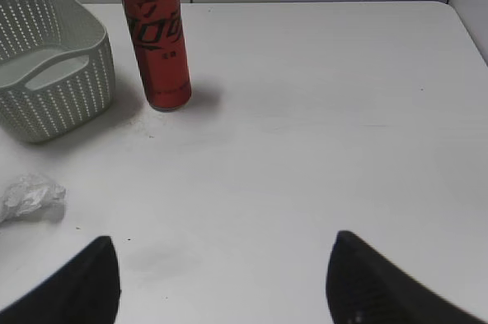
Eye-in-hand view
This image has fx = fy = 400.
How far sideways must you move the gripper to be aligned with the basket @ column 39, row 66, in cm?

16.6 cm to the left

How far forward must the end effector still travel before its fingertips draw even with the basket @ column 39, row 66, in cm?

29.4 cm

